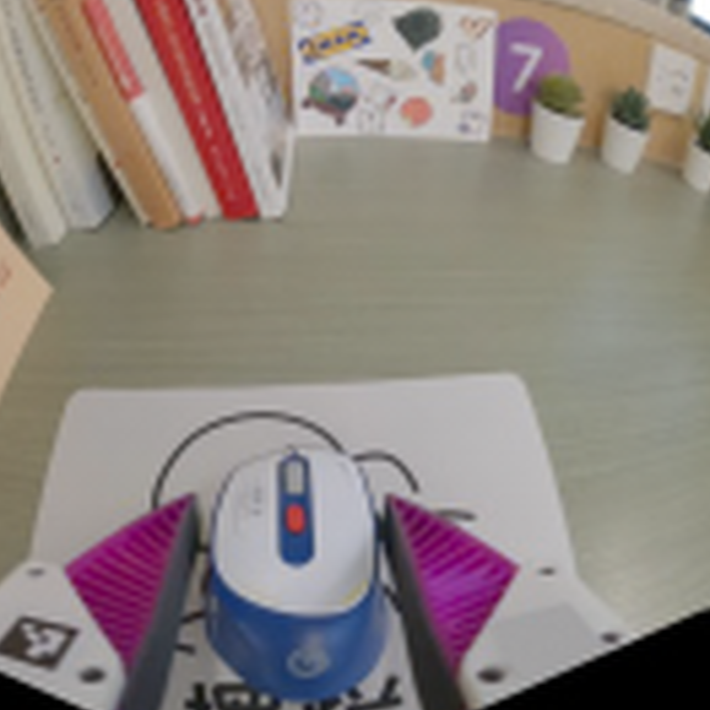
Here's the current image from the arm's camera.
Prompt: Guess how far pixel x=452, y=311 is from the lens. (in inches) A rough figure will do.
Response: The depth is 12 inches.

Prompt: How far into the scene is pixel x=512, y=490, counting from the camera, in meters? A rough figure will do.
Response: About 0.22 meters.

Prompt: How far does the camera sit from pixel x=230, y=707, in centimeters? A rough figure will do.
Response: It's roughly 15 centimeters from the lens.

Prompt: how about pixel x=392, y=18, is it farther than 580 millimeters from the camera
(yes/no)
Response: no

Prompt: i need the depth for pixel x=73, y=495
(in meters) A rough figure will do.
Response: It's 0.20 meters away.

